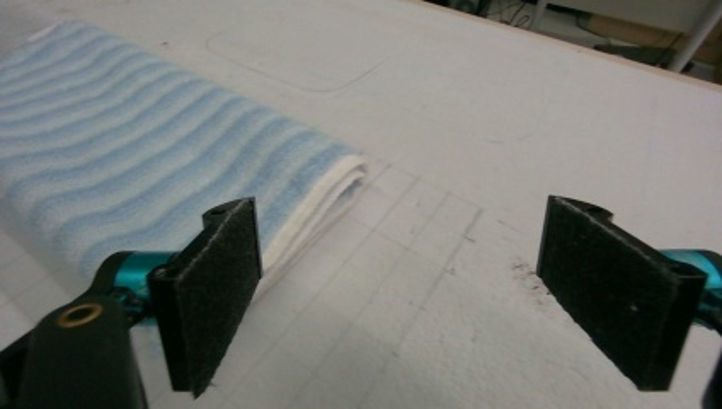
- Does the surface at (717, 195) sit beyond the 0.1 meters mark from the camera?
= yes
- closer one? the surface at (295, 38) / the surface at (654, 115)
= surface at (654, 115)
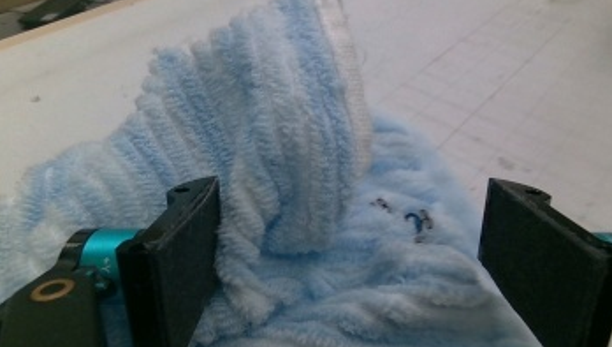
- Does the surface at (378, 44) sit beyond the 0.16 meters mark from the camera?
= yes
- closer one? the surface at (579, 125) / the surface at (203, 210)
= surface at (203, 210)
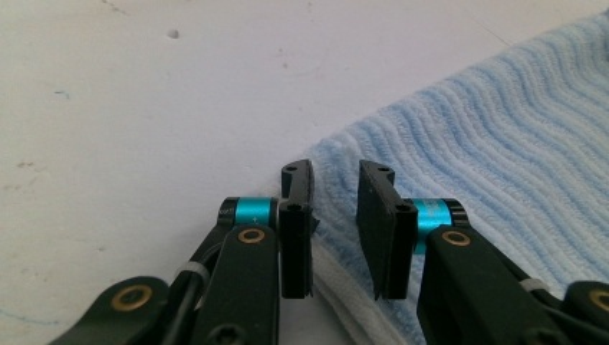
- Does the surface at (296, 102) sit beyond the 0.07 meters mark from the camera?
= yes
- closer one? the surface at (198, 210) / the surface at (381, 292)
= surface at (381, 292)
